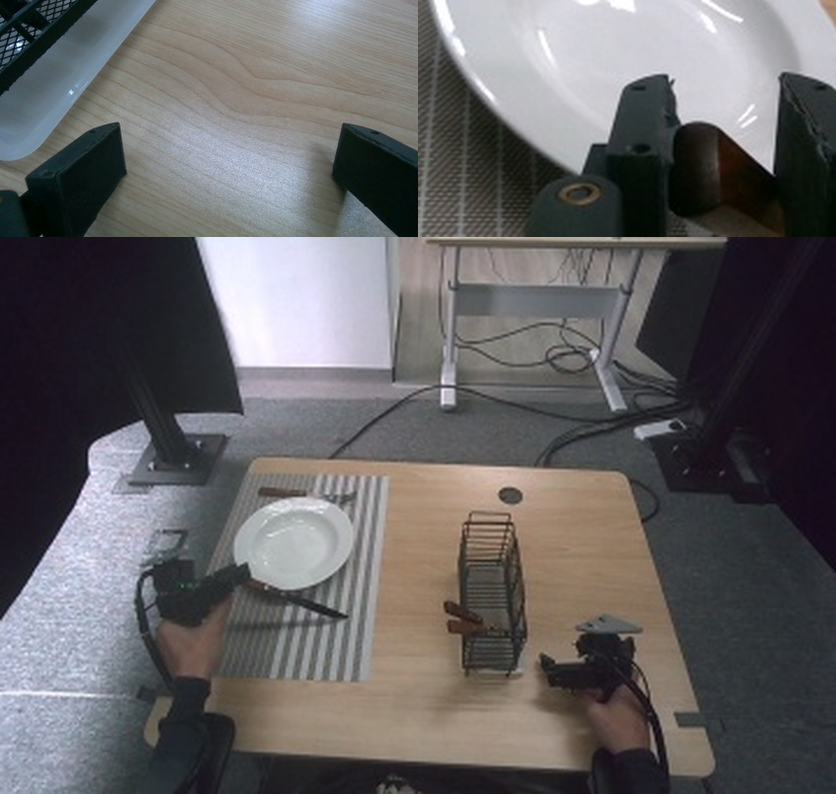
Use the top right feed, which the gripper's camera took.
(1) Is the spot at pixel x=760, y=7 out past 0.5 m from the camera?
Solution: no
